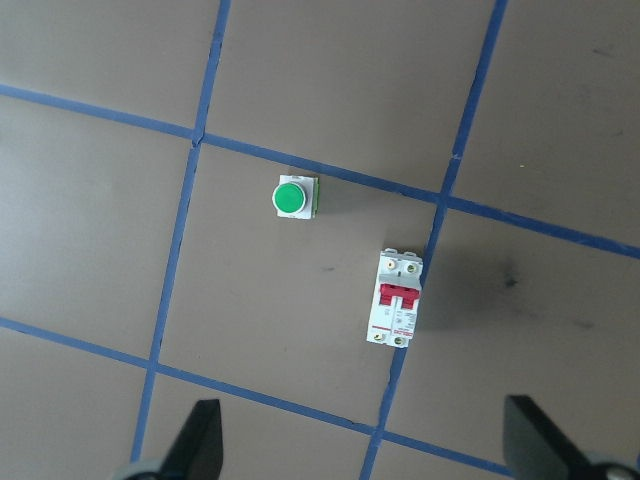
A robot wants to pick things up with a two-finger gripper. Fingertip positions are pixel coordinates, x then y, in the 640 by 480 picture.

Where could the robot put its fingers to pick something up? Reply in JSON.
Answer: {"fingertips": [[360, 292], [428, 303]]}

